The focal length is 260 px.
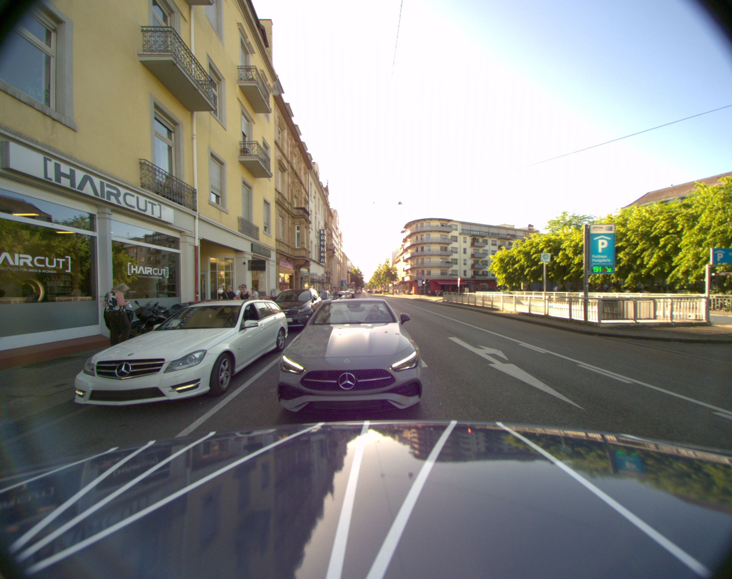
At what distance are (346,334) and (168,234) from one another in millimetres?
8762

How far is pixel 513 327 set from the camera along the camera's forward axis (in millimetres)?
11238

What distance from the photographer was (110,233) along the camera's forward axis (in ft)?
22.9

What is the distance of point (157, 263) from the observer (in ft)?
36.6

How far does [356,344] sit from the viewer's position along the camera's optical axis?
350 centimetres

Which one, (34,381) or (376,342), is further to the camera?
(34,381)

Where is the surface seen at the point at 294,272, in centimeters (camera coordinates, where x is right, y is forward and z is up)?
(-671, 2374, 186)

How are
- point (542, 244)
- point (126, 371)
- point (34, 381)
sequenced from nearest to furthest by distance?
point (126, 371)
point (34, 381)
point (542, 244)

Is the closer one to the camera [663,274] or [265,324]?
[265,324]

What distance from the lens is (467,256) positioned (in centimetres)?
6513

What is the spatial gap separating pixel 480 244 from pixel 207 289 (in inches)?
2548

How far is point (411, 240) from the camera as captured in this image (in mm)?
68933

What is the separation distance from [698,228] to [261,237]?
25.2 metres

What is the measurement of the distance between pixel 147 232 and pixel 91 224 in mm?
1706

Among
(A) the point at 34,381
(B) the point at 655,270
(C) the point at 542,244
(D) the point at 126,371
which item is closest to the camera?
(D) the point at 126,371

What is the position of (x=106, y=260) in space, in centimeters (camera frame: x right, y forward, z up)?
(-676, 668, 83)

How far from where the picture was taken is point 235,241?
1323 centimetres

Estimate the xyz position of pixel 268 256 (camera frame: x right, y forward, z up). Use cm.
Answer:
(-669, 1737, 242)

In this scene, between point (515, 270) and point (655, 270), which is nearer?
point (655, 270)

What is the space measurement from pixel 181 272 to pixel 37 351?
4.64 metres

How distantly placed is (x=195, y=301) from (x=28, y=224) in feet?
16.4

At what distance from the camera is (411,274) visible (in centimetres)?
6285

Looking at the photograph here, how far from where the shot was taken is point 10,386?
4.32 meters
